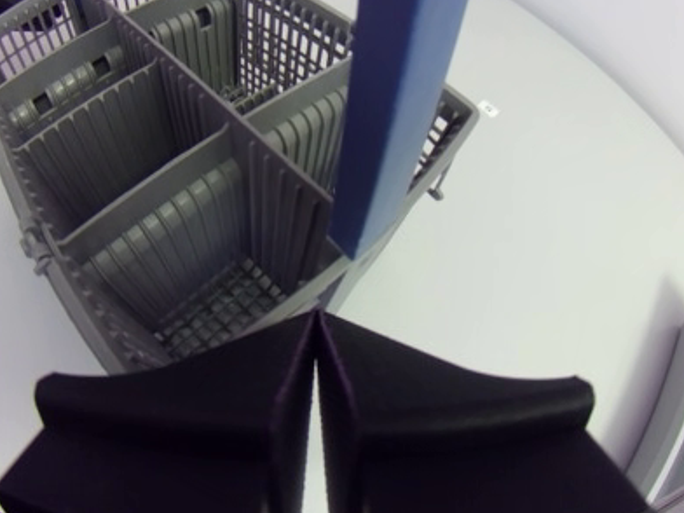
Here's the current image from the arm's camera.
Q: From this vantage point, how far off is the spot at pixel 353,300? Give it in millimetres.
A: 227 mm
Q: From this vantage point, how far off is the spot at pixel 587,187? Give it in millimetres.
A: 305 mm
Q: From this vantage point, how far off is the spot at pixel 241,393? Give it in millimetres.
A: 53 mm
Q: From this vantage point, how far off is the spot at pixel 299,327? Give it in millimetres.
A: 93 mm
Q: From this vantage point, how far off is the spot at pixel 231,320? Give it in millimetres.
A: 201 mm
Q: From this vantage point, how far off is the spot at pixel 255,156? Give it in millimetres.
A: 142 mm
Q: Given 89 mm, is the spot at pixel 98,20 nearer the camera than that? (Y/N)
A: N
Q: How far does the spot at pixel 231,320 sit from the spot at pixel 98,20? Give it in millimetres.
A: 186 mm
